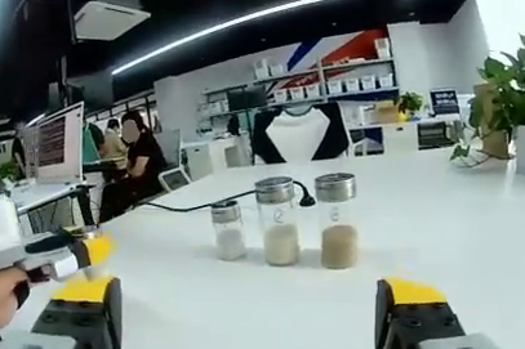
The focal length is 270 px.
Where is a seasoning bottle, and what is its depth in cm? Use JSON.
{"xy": [275, 192], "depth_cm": 35.5}
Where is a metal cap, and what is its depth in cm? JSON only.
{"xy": [223, 211], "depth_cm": 39.9}
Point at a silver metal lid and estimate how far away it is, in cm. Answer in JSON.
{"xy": [333, 187], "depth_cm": 31.9}
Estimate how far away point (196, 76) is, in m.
5.700
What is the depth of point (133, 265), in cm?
42.3
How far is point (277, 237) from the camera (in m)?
0.364
